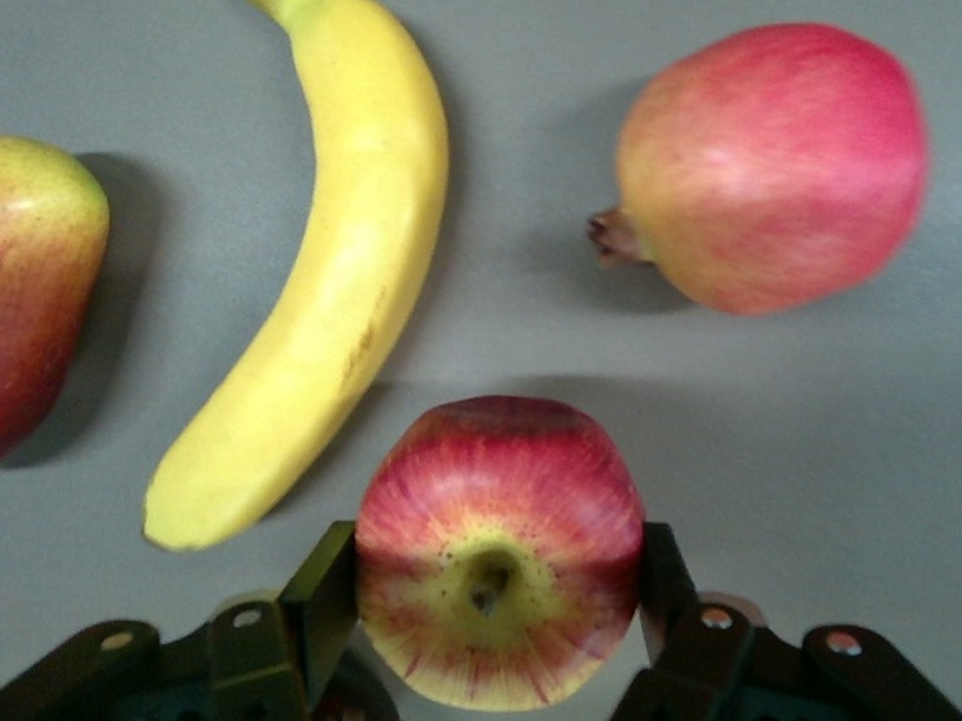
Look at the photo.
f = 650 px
Input: Report the depth value at the pinkish-red round fruit.
Output: 141 mm from the camera.
Input: Check whether the pinkish-red round fruit measures more than 100 mm from side to side. Reply YES or NO.
Output: NO.
Input: What's the depth to the apple?
Output: Around 133 mm.
Input: How far into the scene is the yellow banana, counting from the camera?
Output: It's roughly 183 mm from the lens.
Input: How far is the red-and-yellow mango from me, looking through this camera?
Output: 189 mm or so.
